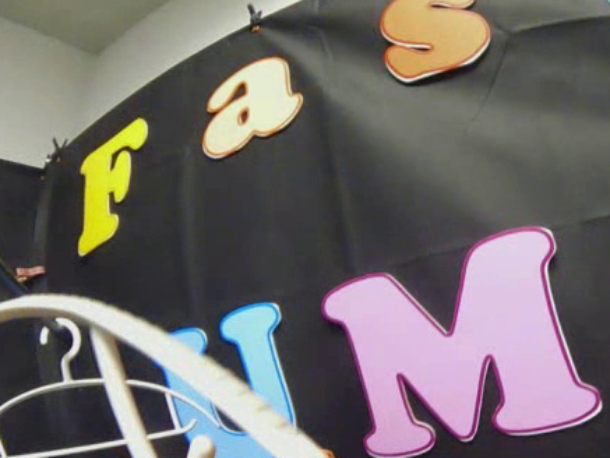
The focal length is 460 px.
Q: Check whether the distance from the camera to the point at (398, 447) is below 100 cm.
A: Yes.
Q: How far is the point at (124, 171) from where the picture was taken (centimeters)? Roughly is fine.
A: Around 99 cm.
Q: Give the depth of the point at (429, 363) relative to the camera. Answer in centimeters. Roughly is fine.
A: Around 53 cm.
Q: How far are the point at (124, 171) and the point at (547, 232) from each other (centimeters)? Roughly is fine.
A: Around 90 cm.
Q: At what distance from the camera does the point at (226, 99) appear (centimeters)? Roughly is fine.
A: Around 90 cm.
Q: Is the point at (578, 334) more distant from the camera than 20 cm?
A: Yes.
